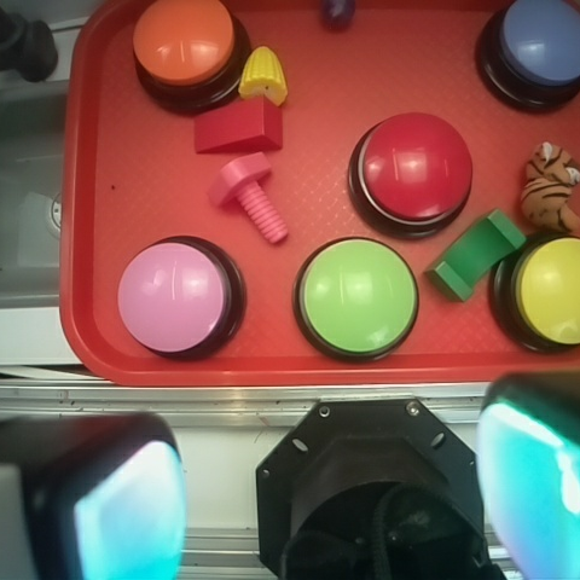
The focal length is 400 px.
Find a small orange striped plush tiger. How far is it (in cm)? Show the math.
Pixel: (552, 169)
Endpoints: (550, 229), (554, 146)
Apparent size = sqrt((554 - 550)**2 + (229 - 146)**2) = 83 px
True size ~ 5.7 cm
Depth = focal length * true size / apparent size = 400 * 5.7 / 83 = 27.5 cm
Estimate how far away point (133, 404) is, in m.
0.285
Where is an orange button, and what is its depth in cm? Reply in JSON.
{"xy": [184, 36], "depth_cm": 26.1}
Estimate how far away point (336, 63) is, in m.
0.293
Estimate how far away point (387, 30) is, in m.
0.295
